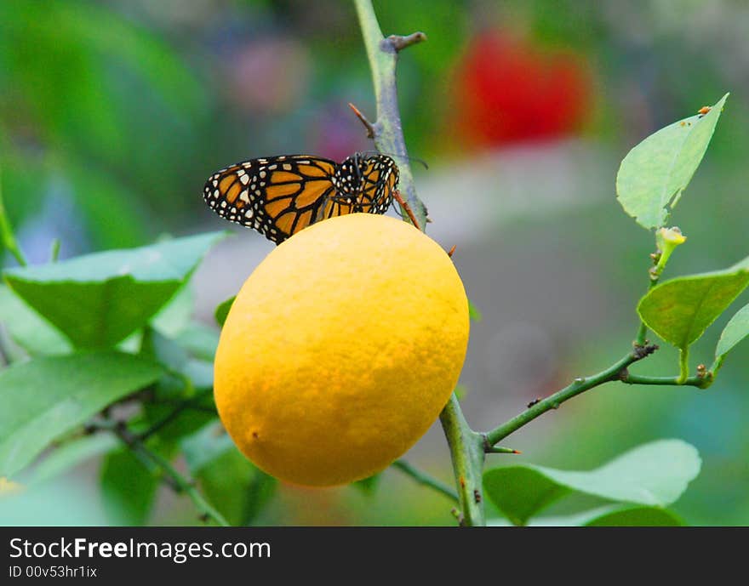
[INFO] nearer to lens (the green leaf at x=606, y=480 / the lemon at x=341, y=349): The lemon.
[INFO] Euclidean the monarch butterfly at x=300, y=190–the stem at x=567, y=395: 12.9 centimetres.
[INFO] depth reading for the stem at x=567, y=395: 39.4 centimetres.
